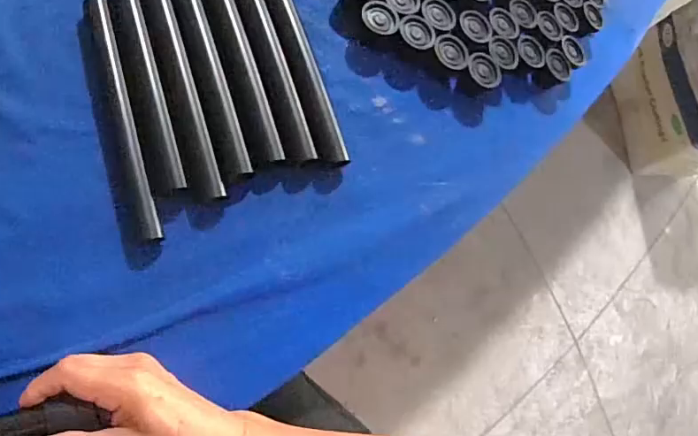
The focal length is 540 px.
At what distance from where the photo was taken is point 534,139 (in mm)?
537

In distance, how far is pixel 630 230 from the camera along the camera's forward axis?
4.666 feet

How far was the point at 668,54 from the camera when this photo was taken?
1216 millimetres

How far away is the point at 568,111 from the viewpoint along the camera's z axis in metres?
0.563

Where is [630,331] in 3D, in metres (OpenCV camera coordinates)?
(0.828, 0.301, 1.372)

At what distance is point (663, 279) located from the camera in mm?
1428

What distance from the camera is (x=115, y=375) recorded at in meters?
0.290

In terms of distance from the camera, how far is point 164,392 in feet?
0.992

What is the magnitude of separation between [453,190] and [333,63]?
154 mm

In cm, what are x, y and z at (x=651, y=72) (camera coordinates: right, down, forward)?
(88.4, -39.2, 131.9)

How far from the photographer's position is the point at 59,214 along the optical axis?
14.45 inches

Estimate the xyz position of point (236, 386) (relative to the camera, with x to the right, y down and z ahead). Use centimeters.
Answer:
(-8.3, 12.9, 39.7)

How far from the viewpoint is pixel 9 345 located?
33.1cm
